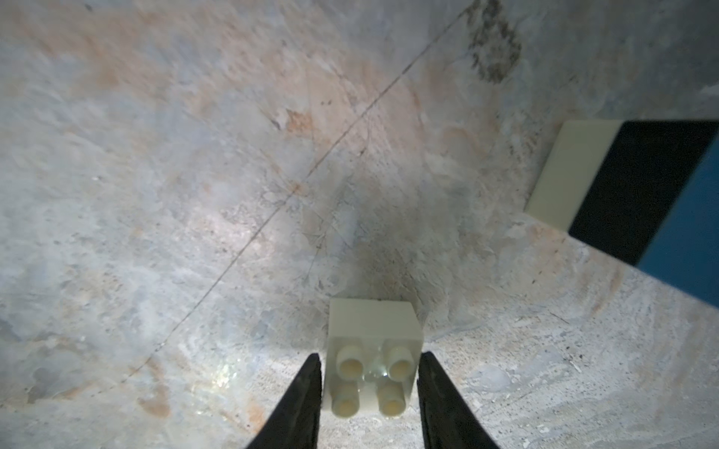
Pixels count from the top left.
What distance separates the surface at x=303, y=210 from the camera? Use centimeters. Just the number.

8.7

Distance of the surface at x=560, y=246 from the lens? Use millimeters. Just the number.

104

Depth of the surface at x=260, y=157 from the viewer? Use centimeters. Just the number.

8.0

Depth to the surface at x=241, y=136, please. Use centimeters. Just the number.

7.7

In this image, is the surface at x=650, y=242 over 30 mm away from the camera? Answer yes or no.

Yes

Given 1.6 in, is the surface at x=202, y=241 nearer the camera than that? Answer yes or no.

No

